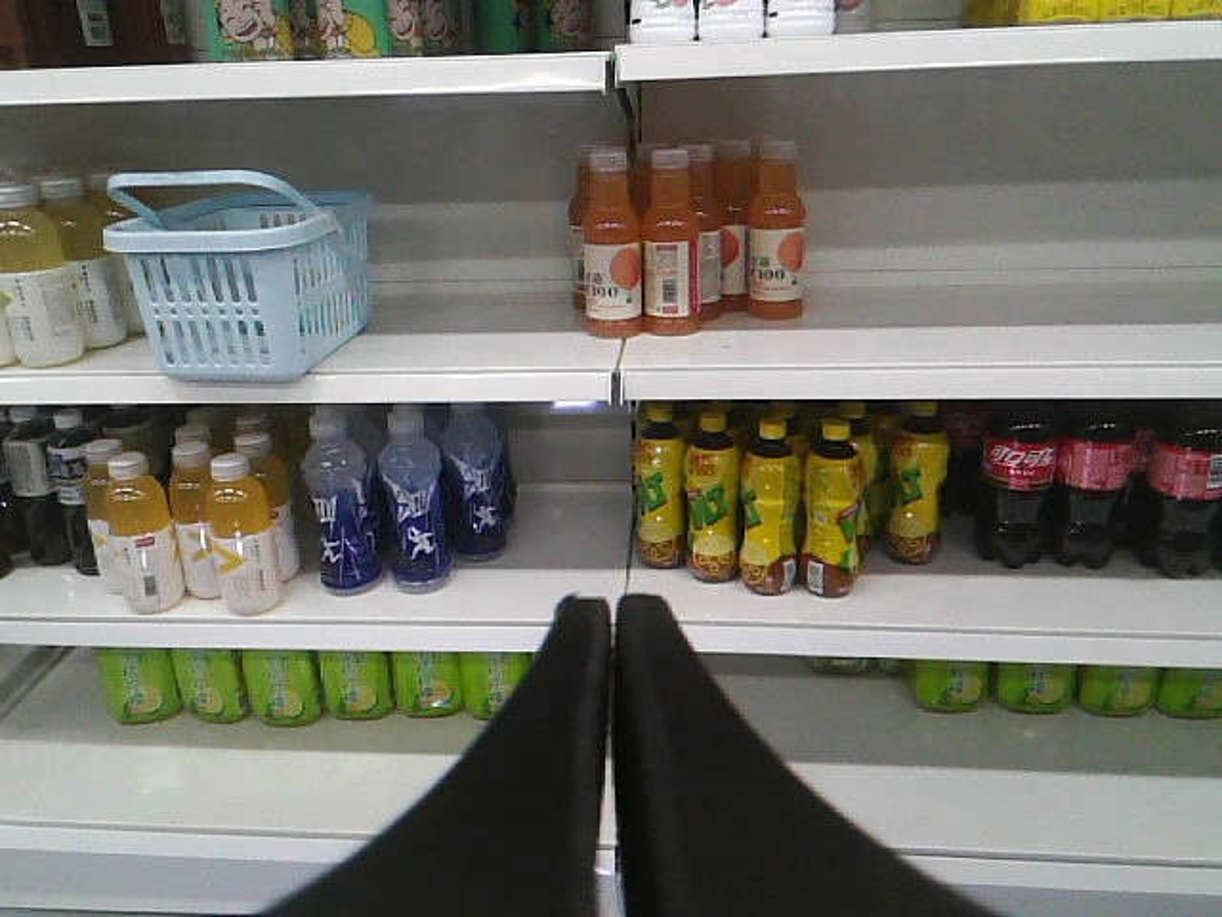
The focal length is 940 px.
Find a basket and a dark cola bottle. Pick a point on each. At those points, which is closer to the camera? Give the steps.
Basket: pixel (252, 281), depth ≈ 89.4 cm
Dark cola bottle: pixel (1020, 440), depth ≈ 107.2 cm
Comparison: 89.4 < 107.2
Closer to the camera: basket
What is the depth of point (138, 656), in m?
1.046
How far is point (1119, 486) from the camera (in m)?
1.081
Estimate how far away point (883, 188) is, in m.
1.197
